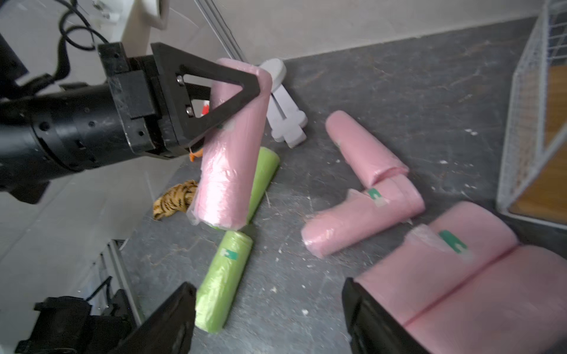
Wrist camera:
**Question:** The pink roll at [373, 161] never gets reached by a sideways scan starting at the image centre if the scan goes which way, right or left? Answer in JSON.
**Answer:** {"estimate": "left"}

**Question:** When the pink roll at [373, 161] is dragged toward the photo's centre, which side of it trails, right or left? Answer in JSON.
**Answer:** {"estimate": "right"}

**Question:** Rotating the picture 90 degrees counterclockwise, which would sit farther right, the green roll at [217, 289] or the pink roll at [373, 161]? Answer in JSON.
**Answer:** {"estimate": "the green roll"}

